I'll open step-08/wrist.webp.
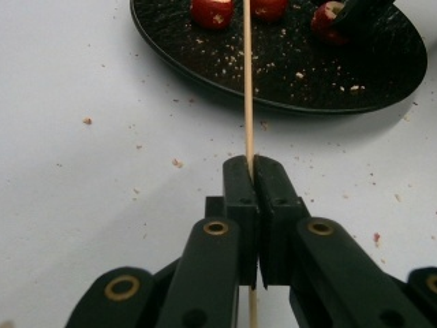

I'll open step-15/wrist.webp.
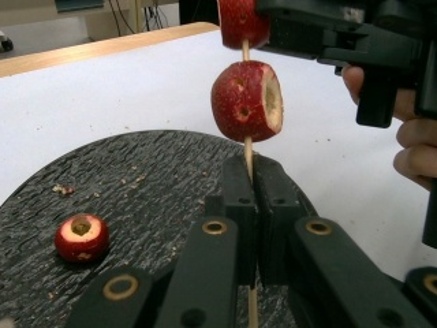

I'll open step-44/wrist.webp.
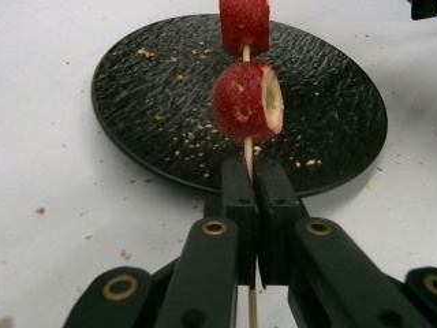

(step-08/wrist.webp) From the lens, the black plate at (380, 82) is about 182 mm away.
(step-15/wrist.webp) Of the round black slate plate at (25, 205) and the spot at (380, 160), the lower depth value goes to the round black slate plate at (25, 205).
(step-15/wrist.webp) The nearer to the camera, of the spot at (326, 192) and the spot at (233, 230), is the spot at (233, 230).
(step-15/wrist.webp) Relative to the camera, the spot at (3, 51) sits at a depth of 1571 mm.
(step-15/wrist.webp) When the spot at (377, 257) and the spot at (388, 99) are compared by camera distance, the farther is the spot at (377, 257).
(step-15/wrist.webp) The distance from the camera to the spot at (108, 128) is 286 mm.
